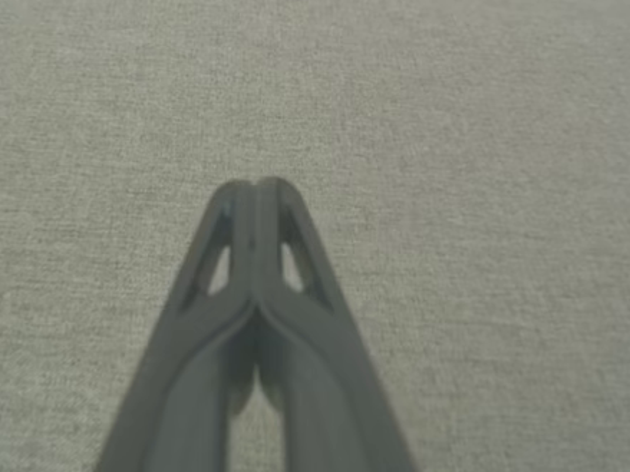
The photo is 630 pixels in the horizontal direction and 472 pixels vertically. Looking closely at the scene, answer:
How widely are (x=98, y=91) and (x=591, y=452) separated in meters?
0.209

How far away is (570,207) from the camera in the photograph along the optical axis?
0.844 feet

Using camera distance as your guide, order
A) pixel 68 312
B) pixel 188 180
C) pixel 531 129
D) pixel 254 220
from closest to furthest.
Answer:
pixel 254 220 < pixel 68 312 < pixel 188 180 < pixel 531 129

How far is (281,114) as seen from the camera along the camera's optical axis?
274mm

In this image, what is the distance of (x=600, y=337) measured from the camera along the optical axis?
0.723 feet

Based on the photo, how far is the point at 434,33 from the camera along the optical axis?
338 millimetres

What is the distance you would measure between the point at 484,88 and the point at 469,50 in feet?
0.105

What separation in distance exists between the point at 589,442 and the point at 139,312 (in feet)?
0.417

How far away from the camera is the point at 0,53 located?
0.923 ft

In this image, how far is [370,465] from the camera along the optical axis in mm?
68

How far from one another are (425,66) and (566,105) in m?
0.062

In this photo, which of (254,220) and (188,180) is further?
(188,180)

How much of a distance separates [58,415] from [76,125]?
116mm

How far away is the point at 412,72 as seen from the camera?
12.09 inches

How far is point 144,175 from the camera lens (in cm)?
24.1

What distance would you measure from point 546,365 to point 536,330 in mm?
12

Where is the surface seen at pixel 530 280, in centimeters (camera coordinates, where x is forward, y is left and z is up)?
(23.2, -6.8, -1.3)

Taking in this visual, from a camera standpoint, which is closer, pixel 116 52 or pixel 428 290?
pixel 428 290

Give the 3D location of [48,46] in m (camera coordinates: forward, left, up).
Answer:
(0.290, 0.115, 0.081)

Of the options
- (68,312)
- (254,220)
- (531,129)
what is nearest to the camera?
(254,220)

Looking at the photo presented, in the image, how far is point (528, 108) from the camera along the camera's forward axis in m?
0.298

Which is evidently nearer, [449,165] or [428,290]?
[428,290]

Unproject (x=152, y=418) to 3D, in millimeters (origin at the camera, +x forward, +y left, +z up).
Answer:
(69, 16, -17)
